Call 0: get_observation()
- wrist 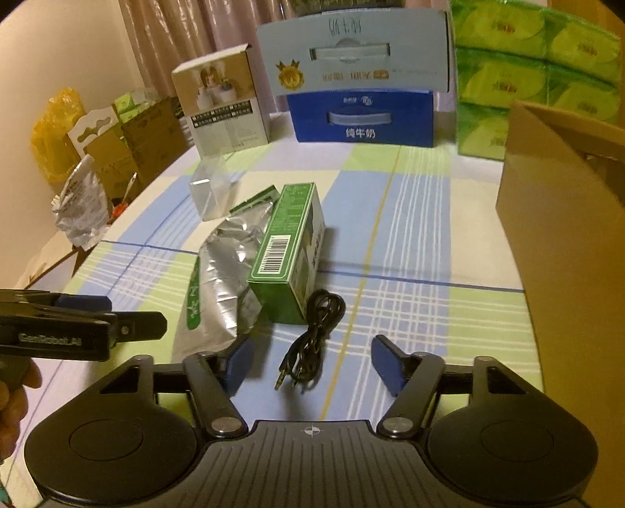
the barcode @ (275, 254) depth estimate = 204 millimeters
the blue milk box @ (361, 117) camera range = 389 millimeters
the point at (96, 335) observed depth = 117 millimeters
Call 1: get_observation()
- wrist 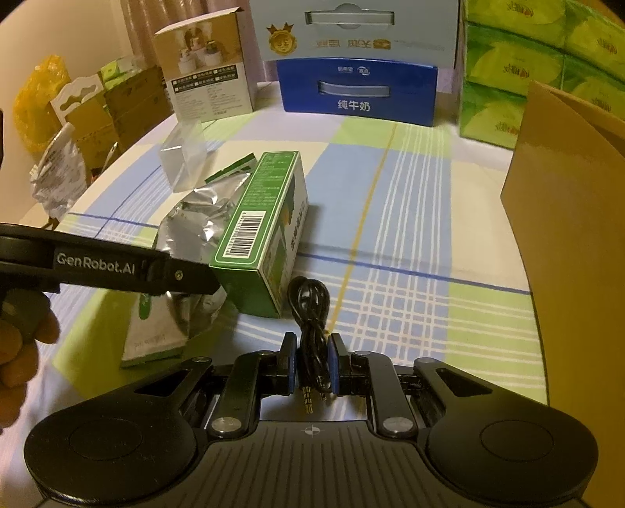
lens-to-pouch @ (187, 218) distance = 196 millimeters
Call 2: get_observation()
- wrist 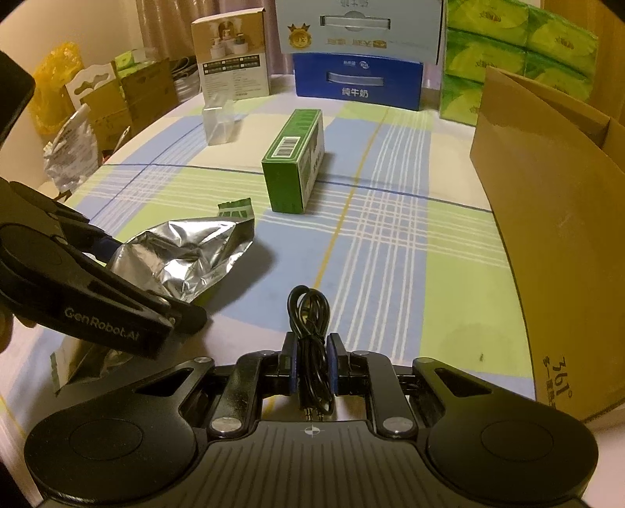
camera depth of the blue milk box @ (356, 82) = 418 millimeters
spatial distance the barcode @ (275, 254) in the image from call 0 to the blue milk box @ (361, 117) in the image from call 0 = 301 millimeters
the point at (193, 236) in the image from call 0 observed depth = 333 millimeters
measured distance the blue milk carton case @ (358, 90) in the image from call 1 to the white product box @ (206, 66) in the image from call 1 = 230 millimeters
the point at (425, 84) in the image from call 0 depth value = 319 millimeters
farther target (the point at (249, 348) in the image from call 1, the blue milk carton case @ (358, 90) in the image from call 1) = The blue milk carton case @ (358, 90) in the image from call 1
